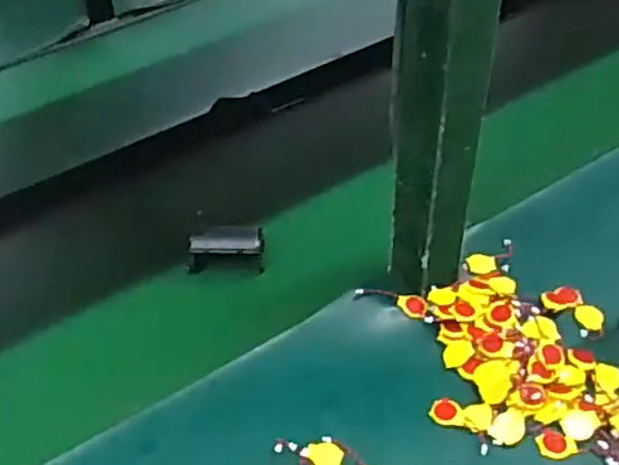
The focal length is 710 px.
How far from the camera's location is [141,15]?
44.29 inches

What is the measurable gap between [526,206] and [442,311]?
17.5cm

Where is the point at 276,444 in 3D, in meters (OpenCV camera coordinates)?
(-0.023, 0.149, 0.492)

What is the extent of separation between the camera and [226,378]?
0.528m

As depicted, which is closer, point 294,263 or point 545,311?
point 545,311

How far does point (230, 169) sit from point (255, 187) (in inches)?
1.51

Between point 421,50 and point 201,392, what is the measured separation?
28.7 cm

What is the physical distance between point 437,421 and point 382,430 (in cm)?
4.1

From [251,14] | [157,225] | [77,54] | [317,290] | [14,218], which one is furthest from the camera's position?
[251,14]

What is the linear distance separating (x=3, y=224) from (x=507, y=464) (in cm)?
54.1

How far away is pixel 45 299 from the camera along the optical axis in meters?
0.752

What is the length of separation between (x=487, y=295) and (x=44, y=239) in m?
0.468

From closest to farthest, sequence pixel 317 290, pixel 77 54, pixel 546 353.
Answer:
pixel 546 353
pixel 317 290
pixel 77 54

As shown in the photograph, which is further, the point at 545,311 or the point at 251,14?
the point at 251,14

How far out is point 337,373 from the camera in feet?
1.787

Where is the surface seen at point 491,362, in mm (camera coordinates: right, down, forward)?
(134, 97, 544)

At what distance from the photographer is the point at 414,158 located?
1.722 feet

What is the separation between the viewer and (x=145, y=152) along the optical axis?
0.820 meters

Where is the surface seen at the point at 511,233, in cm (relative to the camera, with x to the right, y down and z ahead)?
(18.4, 0.1, 67.5)

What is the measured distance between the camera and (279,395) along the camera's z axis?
524mm

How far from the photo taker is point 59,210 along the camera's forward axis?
2.511ft

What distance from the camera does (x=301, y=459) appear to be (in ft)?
1.596
